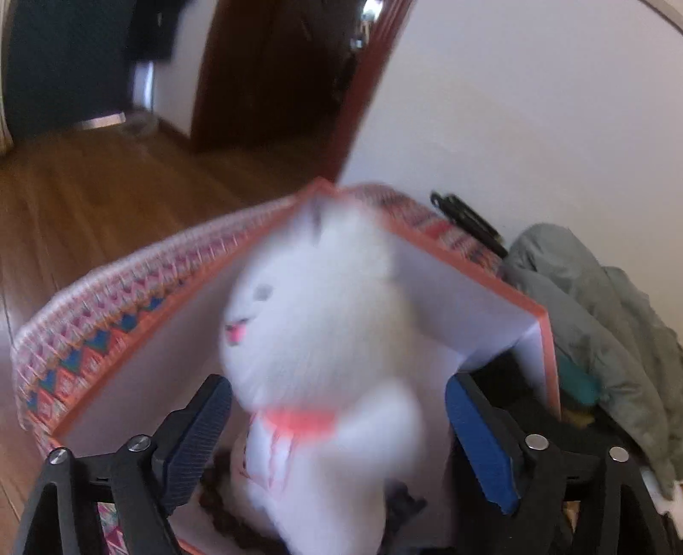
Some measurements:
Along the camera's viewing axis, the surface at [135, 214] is 38.1 inches out.
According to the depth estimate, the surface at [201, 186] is 46.7 inches from the camera.
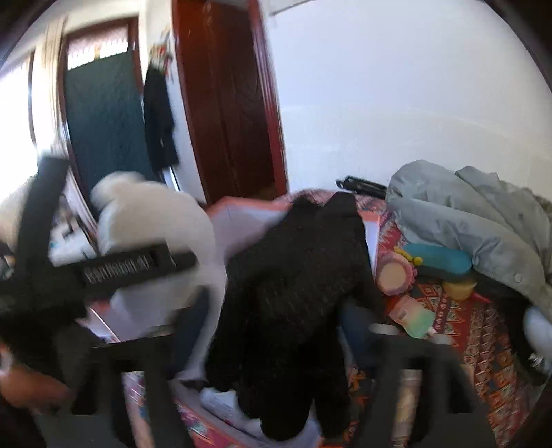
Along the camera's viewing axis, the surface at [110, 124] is 62.3 inches out.
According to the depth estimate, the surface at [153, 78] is 56.6 inches from the camera.
